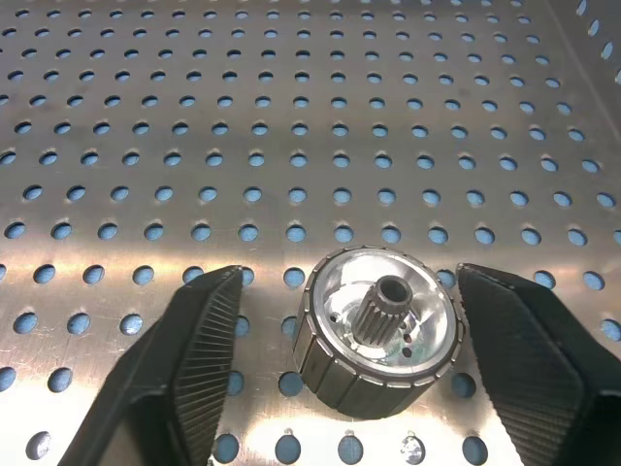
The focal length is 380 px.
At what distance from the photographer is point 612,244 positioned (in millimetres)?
132

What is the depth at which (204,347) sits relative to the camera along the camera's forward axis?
71 millimetres

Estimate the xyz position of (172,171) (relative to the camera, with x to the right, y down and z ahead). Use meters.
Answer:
(-0.050, -0.024, 0.144)

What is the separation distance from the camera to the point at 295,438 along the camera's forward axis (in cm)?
9.8

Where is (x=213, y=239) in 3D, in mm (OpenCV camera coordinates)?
(-31, 2, 128)

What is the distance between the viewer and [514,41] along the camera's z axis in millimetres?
195

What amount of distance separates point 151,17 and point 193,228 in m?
0.14

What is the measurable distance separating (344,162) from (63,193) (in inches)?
4.13

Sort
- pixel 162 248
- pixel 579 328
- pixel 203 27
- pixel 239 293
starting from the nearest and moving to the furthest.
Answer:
pixel 579 328 → pixel 239 293 → pixel 162 248 → pixel 203 27

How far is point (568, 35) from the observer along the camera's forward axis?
195 millimetres

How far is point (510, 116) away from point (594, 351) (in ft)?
0.43

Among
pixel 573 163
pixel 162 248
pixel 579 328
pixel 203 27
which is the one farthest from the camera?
pixel 203 27

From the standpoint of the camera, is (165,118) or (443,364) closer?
(443,364)

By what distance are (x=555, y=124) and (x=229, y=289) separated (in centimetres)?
16.0

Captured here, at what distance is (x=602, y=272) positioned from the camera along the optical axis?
12.6 cm

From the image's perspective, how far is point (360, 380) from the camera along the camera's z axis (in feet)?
0.28

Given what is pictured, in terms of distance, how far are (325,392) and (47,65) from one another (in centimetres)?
19.1

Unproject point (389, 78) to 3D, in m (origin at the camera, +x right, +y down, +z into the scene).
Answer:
(0.039, -0.072, 0.176)

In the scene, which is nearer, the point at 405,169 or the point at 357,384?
the point at 357,384

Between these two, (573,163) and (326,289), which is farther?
(573,163)

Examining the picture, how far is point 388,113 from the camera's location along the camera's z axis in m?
0.16

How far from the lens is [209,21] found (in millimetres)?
194
